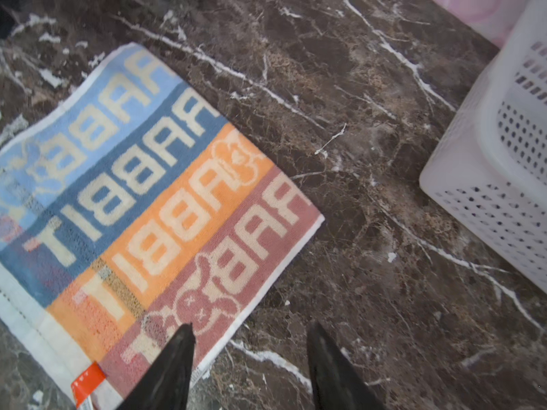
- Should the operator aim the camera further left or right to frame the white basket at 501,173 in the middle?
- Right.
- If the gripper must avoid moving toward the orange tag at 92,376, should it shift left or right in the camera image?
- Right.
